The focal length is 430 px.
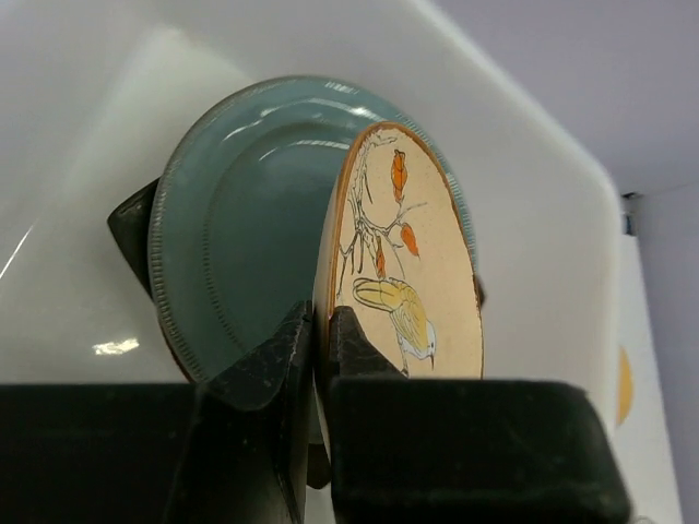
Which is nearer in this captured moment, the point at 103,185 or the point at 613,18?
the point at 103,185

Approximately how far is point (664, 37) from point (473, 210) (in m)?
0.203

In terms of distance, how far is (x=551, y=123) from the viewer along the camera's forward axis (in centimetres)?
31.3

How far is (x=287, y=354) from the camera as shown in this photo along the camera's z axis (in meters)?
0.096

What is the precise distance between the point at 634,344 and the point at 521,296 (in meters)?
0.336

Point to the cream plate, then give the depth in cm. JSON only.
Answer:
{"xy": [419, 272], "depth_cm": 19.5}

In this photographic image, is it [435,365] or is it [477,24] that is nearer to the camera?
[435,365]

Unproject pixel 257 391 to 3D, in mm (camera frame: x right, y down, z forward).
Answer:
(-15, 22, 74)

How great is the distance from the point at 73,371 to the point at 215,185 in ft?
0.419

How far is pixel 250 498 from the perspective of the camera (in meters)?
0.061

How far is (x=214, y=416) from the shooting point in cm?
4.2

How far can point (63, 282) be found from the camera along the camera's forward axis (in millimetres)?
234

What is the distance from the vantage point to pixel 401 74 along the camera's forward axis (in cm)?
29.6

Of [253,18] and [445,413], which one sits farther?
[253,18]

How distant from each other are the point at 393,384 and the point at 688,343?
75.9 centimetres

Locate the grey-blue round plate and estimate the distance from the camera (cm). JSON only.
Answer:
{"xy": [250, 219], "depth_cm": 22.3}

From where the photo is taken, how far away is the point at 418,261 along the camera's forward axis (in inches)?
7.74

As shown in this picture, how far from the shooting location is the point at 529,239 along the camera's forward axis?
0.366m

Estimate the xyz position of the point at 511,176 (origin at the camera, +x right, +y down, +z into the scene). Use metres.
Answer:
(0.141, -0.074, 0.353)
